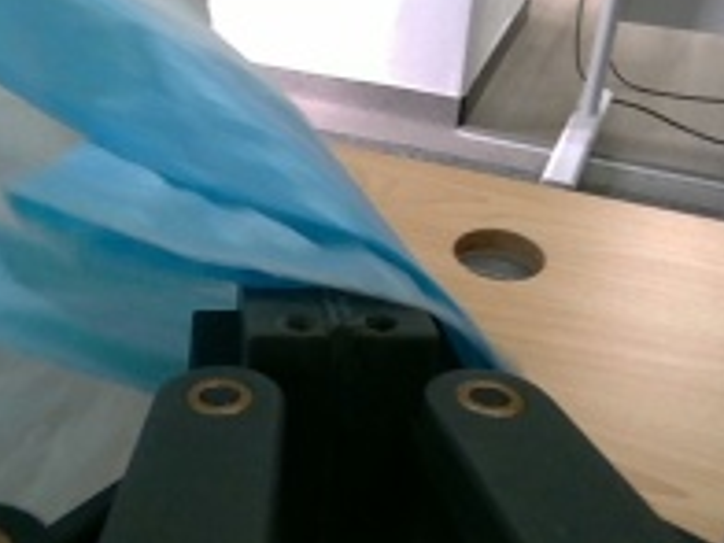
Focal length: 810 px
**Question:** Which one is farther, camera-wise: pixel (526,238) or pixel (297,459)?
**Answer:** Pixel (526,238) is further.

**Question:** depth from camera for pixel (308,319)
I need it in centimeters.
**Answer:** It's about 8.5 centimeters away.

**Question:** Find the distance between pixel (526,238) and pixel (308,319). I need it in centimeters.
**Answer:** approx 40.5 centimeters

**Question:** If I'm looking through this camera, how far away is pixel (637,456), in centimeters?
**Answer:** I'd estimate 35.3 centimeters.

